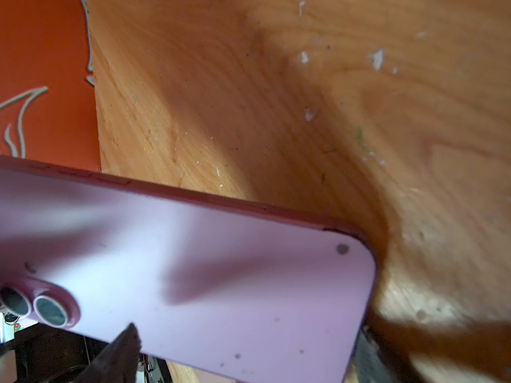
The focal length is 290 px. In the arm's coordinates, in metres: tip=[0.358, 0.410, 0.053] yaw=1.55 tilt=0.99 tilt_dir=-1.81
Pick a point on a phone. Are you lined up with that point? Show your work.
Phone: pixel (240, 283)
Where the gripper would land, going straight down: (256, 334)
Error right in the image: about -0.003 m
Error up in the image: about 0.019 m
Image right, in the arm's axes = (cos(yaw), sin(yaw)) = (cos(1.55), sin(1.55)) = (0.021, 1.000)
Image up, in the arm's axes = (-sin(yaw), cos(yaw)) = (-1.000, 0.021)
Move = error right * image right + error up * image up = -0.003 * (0.021, 1.000) + 0.019 * (-1.000, 0.021) = (-0.019, -0.003) m
Goal = tip + move = (0.358, 0.410) + (-0.019, -0.003) = (0.339, 0.407) m
Length of the move = sqrt((-0.019)^2 + (-0.003)^2) = 0.019 m
Lined up (within 0.02 m)? 0.019 < 0.02, so yes
